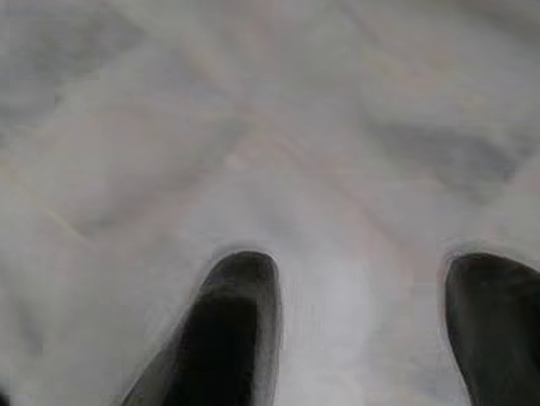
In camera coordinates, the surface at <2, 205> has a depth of 65.6 centimeters.
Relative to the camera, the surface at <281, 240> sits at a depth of 65.0 centimeters.
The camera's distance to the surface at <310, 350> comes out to 61.6 centimeters.
